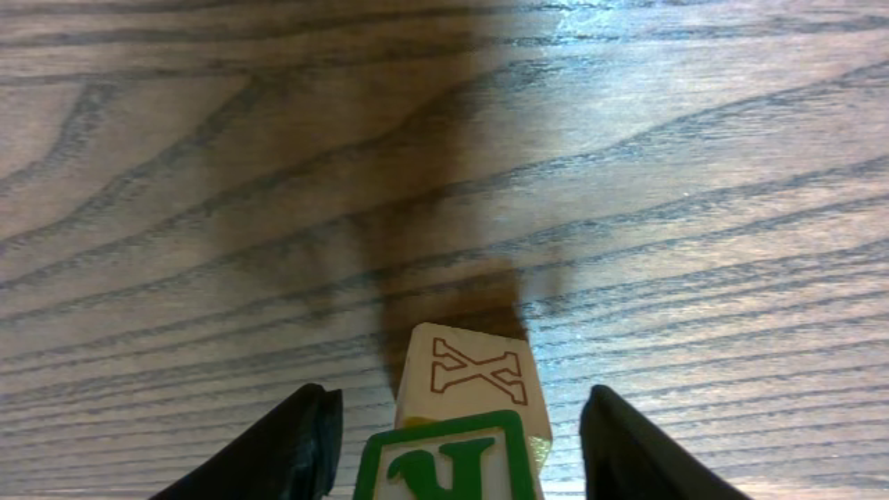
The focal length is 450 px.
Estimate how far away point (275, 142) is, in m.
0.092
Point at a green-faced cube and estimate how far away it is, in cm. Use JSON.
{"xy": [454, 459], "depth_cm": 7.5}
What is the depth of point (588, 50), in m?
0.083
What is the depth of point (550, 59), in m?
0.084
